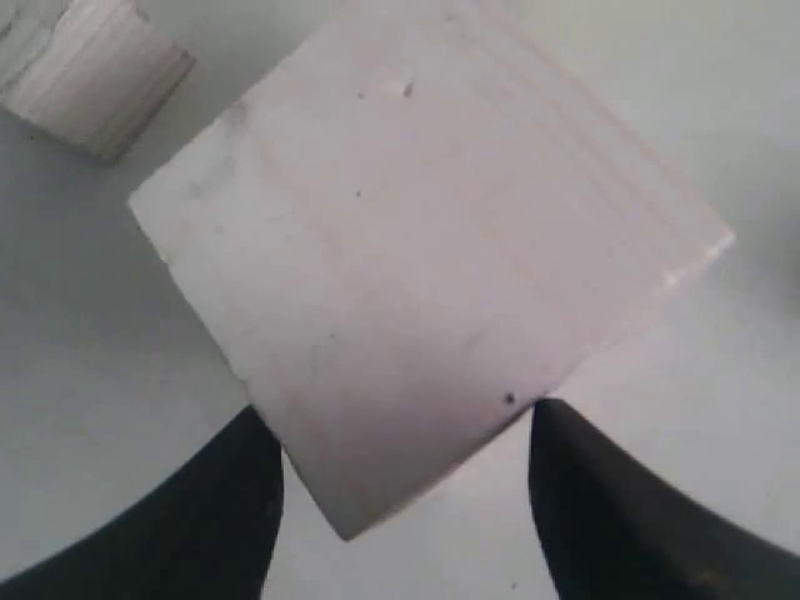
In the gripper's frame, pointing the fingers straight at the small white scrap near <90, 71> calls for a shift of 4.0 in left and 2.6 in up.
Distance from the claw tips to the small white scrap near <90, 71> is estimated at 6.6 in.
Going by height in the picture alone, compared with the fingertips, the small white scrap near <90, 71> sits higher.
